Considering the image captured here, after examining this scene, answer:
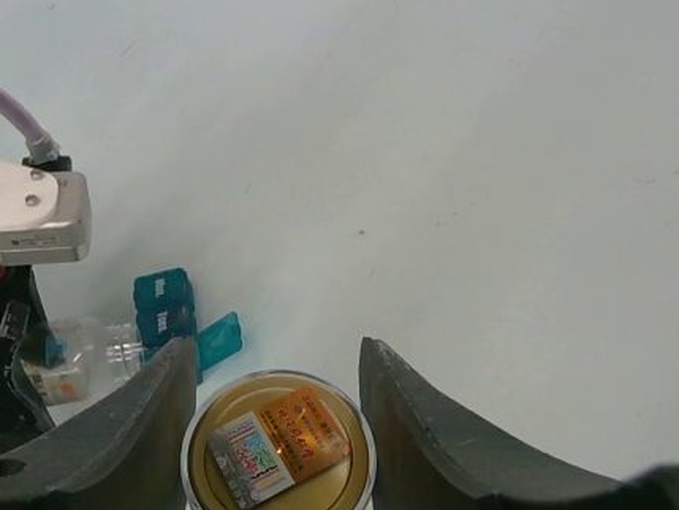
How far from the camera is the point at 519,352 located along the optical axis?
1.340ft

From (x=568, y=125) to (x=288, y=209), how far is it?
0.232 metres

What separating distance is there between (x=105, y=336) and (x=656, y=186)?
398 mm

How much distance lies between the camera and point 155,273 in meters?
0.442

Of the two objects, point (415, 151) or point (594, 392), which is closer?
point (594, 392)

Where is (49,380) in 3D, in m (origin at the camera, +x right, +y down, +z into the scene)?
(-0.167, 0.072, 0.340)

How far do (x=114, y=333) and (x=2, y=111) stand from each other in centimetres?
14.6

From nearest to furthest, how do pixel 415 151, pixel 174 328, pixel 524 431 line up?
pixel 524 431, pixel 174 328, pixel 415 151

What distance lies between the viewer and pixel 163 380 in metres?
0.108

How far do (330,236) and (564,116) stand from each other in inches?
8.46

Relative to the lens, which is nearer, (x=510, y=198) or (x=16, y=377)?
(x=16, y=377)

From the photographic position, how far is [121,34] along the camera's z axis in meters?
0.645

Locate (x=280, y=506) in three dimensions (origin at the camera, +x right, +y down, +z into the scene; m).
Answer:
(-0.011, 0.046, 0.111)

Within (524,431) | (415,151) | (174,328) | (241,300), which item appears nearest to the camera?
(524,431)

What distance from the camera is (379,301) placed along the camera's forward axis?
0.439m

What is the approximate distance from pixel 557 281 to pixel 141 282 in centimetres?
29.1

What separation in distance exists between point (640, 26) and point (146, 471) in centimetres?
60.3

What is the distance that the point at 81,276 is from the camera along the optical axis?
0.478m

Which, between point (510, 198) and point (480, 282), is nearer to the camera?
point (480, 282)

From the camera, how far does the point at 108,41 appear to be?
641 millimetres

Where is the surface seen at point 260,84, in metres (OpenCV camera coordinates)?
(-0.074, -0.157, 0.577)

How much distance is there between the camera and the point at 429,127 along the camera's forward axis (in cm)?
52.5

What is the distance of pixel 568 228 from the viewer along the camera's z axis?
18.00 inches
